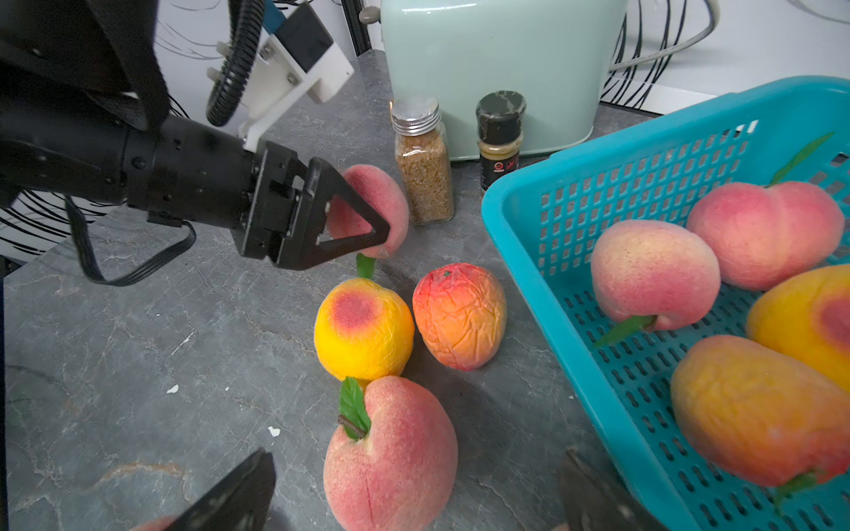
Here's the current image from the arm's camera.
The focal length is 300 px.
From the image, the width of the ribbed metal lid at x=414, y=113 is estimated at 4.1 centimeters.
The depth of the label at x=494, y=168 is 28.1 centimeters.
